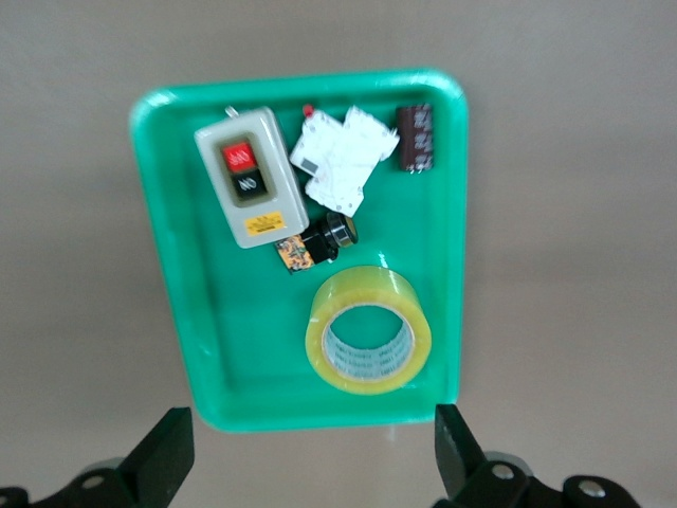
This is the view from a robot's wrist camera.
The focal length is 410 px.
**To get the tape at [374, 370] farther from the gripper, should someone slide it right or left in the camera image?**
right

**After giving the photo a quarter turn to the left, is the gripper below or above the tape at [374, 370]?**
below

